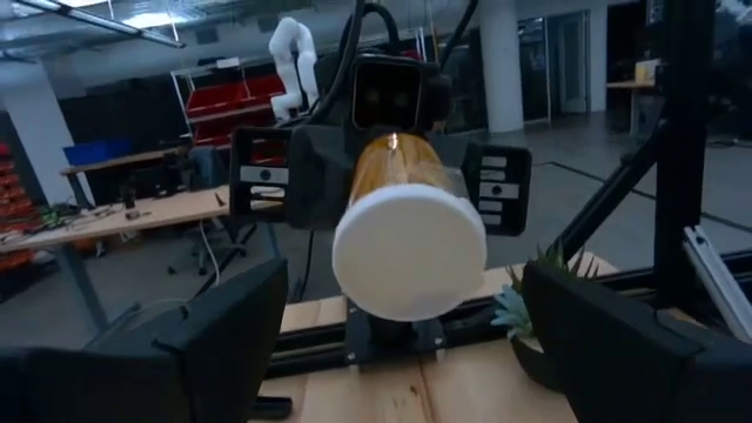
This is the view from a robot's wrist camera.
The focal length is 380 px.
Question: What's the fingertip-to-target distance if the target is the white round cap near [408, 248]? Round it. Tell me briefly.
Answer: Straight-line range from the fingertips to the white round cap near [408, 248]: 1 centimeter.

